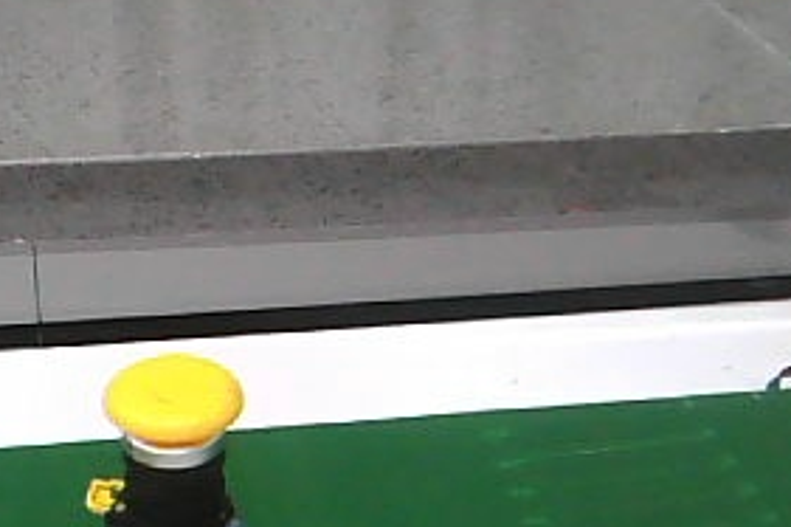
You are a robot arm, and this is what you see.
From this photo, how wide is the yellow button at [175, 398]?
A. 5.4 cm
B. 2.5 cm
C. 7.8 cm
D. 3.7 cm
D. 3.7 cm
